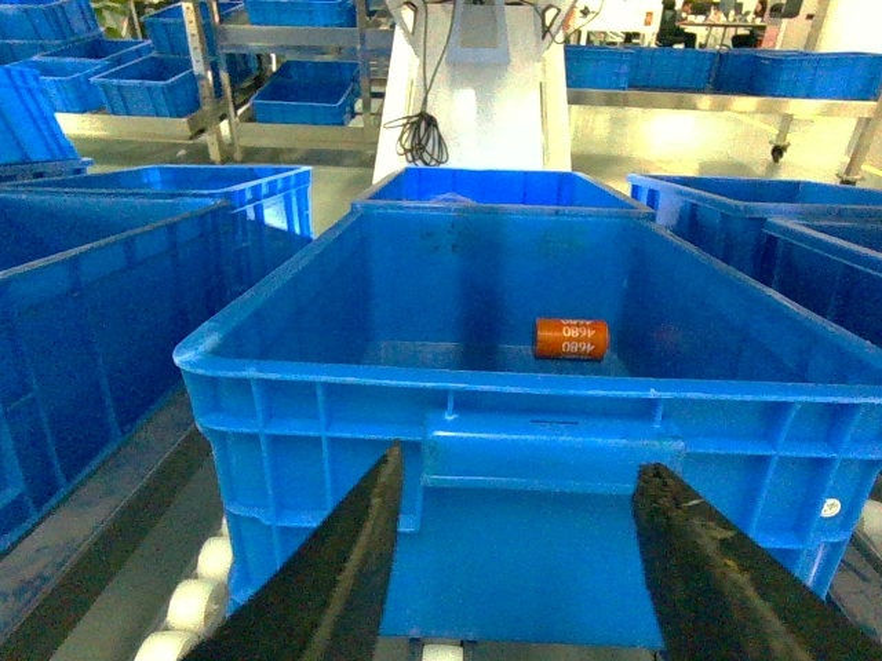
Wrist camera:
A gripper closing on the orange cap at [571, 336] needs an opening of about 4.2 cm.
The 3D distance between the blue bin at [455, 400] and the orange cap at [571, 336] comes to 40.0 cm.
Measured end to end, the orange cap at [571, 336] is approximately 8.0 cm.
